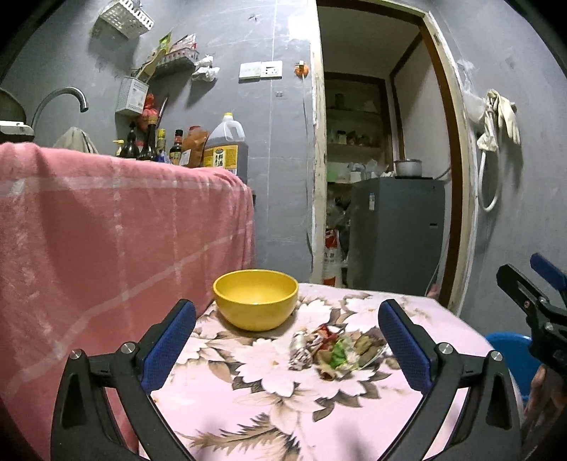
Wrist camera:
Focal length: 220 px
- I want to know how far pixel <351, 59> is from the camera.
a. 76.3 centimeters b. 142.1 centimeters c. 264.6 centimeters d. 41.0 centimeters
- b.
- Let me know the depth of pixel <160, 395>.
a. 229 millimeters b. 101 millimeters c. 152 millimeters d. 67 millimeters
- c.
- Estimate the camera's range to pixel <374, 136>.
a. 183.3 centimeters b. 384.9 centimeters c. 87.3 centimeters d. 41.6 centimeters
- a.
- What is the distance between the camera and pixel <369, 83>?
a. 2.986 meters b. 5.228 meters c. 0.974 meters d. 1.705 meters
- d.
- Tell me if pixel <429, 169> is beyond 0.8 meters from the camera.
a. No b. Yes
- b.
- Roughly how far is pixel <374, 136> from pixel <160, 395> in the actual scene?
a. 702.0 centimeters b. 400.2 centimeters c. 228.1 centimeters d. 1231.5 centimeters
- c.
